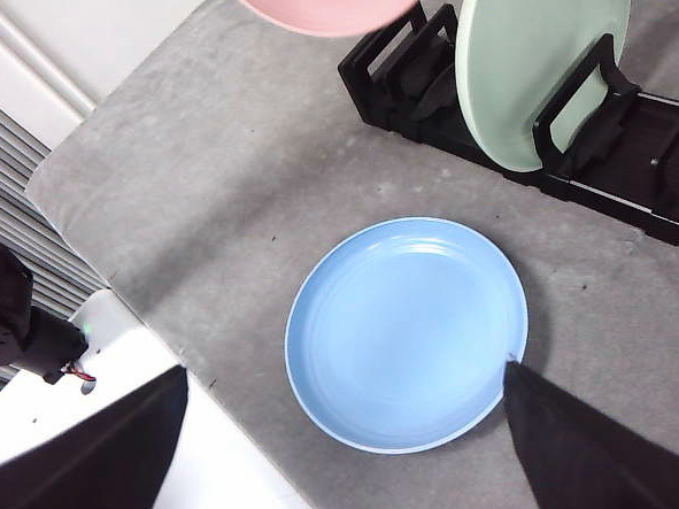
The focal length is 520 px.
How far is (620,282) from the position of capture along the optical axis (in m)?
0.386

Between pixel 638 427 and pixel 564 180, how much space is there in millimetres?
195

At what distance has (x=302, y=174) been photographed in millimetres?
582

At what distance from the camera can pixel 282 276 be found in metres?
0.518

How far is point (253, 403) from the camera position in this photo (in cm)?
45.7

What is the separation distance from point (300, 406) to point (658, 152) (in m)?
0.328

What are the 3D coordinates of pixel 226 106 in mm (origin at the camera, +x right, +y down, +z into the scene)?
(-153, -201, 707)

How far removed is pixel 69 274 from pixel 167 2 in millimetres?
901

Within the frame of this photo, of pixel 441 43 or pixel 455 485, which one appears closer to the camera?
pixel 455 485

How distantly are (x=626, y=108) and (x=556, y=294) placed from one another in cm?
17.6

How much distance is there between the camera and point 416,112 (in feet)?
1.719

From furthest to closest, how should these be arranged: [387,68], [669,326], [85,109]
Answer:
[85,109], [387,68], [669,326]

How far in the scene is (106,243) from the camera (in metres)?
0.657

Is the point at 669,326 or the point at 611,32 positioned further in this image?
the point at 611,32

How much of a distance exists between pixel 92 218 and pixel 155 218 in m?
0.114

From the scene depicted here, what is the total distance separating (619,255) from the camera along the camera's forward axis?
396 millimetres

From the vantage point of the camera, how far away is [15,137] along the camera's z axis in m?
1.407

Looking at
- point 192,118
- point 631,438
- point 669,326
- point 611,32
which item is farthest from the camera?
point 192,118

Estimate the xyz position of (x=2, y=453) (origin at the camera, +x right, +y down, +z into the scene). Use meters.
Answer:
(-0.351, 0.207, 0.544)

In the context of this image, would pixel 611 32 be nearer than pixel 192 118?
Yes

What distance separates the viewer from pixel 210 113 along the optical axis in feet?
2.341

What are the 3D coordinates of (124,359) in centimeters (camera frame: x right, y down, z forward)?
(-22.4, 10.9, 54.6)

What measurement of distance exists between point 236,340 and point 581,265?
1.028ft
